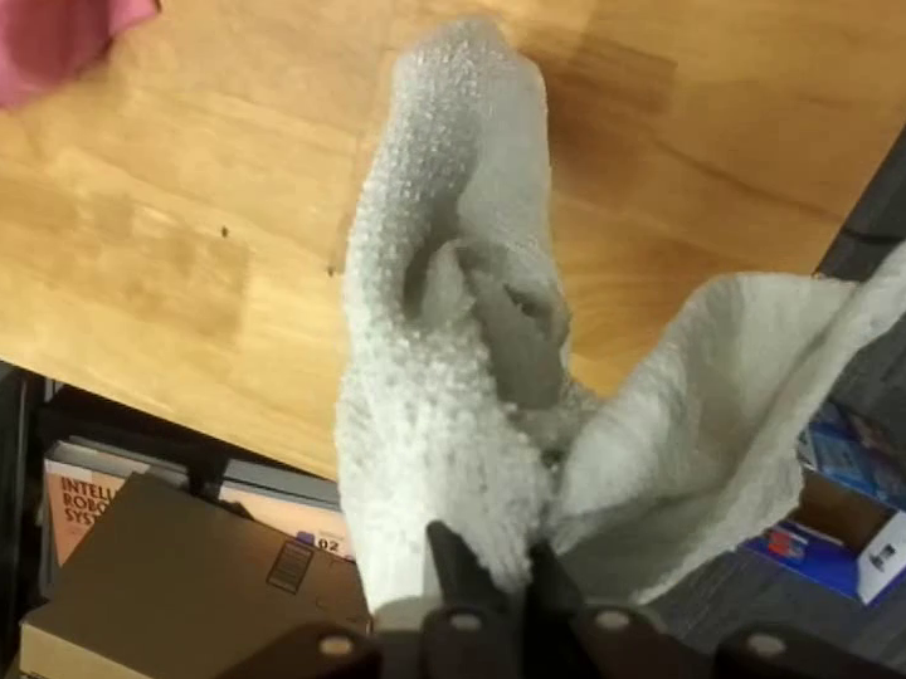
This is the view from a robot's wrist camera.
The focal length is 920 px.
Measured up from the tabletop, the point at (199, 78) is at 0 mm.
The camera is 470 mm above the tabletop.
